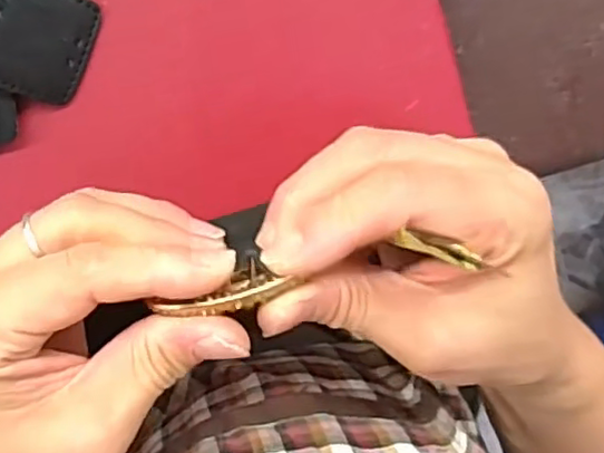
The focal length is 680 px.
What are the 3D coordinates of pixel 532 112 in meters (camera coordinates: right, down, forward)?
(0.093, -0.050, 0.306)

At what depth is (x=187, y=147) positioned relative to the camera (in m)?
0.262

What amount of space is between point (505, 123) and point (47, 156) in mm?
192

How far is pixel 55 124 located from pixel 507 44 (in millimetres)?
189

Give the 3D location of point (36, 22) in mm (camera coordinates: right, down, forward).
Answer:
(-99, -75, 231)

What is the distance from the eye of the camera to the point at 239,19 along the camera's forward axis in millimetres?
256

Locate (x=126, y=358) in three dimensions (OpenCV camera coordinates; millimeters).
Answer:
(-52, 38, 199)

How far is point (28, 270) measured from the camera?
179mm

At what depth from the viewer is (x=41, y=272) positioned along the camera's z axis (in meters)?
0.179

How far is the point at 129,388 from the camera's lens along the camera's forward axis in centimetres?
19.6

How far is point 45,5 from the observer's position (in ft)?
0.756

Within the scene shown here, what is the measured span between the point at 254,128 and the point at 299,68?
0.097ft

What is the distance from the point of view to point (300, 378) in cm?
26.9

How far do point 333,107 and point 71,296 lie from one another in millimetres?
136

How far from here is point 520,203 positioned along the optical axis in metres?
0.206

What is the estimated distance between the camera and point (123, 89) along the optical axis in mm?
254
